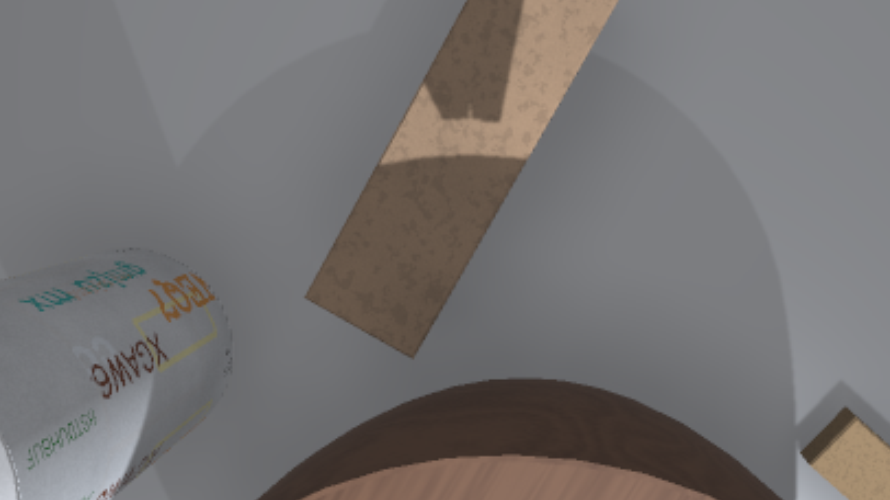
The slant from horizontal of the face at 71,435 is 90°.
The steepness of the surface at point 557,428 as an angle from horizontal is 87°.
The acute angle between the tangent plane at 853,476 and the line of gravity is 90°.
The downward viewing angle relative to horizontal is 79°.
